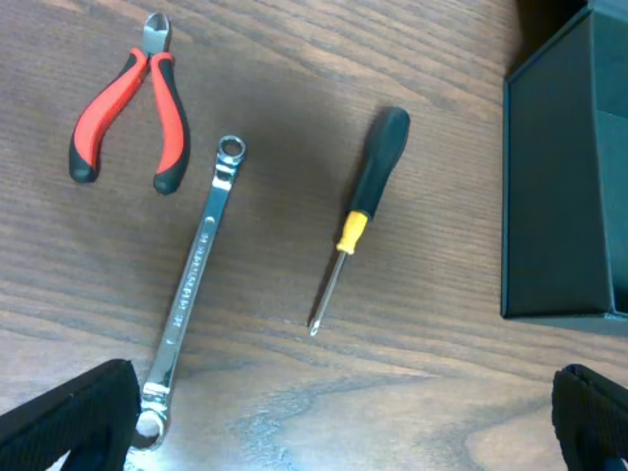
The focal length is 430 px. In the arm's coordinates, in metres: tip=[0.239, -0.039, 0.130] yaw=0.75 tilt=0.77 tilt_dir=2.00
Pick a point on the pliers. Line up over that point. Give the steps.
Pliers: pixel (98, 117)
Spot straight below the gripper: (264, 366)
Gap right in the image ≈ -0.096 m
Gap up in the image ≈ 0.125 m
Image right, in the arm's axes = (cos(yaw), sin(yaw)) = (cos(0.75), sin(0.75)) = (0.732, 0.682)
Image up, in the arm's axes = (-sin(yaw), cos(yaw)) = (-0.682, 0.732)
Move = gap right × image right + gap up × image up = -0.096 × (0.732, 0.682) + 0.125 × (-0.682, 0.732) = (-0.156, 0.026) m
Goal = tip + move = (0.239, -0.039) + (-0.156, 0.026) = (0.083, -0.013) m
Distance to move = √((-0.156)² + 0.026²) = 0.158 m
Already lined up (within 0.02 m)? 0.158 ≥ 0.02, so no
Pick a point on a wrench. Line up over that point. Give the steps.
Wrench: pixel (156, 394)
Spot straight below the gripper: (264, 366)
Gap right in the image ≈ -0.052 m
Gap up in the image ≈ -0.013 m
Image right, in the arm's axes = (cos(yaw), sin(yaw)) = (cos(0.75), sin(0.75)) = (0.732, 0.682)
Image up, in the arm's axes = (-sin(yaw), cos(yaw)) = (-0.682, 0.732)
Move = gap right × image right + gap up × image up = -0.052 × (0.732, 0.682) + (-0.013) × (-0.682, 0.732) = (-0.029, -0.045) m
Goal = tip + move = (0.239, -0.039) + (-0.029, -0.045) = (0.210, -0.084) m
Distance to move = √((-0.029)² + (-0.045)²) = 0.054 m
Already lined up (within 0.02 m)? 0.054 ≥ 0.02, so no
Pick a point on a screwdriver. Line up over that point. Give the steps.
Screwdriver: pixel (389, 130)
Spot straight below the gripper: (264, 366)
Gap right in the image ≈ 0.065 m
Gap up in the image ≈ 0.140 m
Image right, in the arm's axes = (cos(yaw), sin(yaw)) = (cos(0.75), sin(0.75)) = (0.732, 0.682)
Image up, in the arm's axes = (-sin(yaw), cos(yaw)) = (-0.682, 0.732)
Move = gap right × image right + gap up × image up = 0.065 × (0.732, 0.682) + 0.140 × (-0.682, 0.732) = (-0.048, 0.147) m
Goal = tip + move = (0.239, -0.039) + (-0.048, 0.147) = (0.191, 0.108) m
Distance to move = √((-0.048)² + 0.147²) = 0.155 m
Already lined up (within 0.02 m)? 0.155 ≥ 0.02, so no
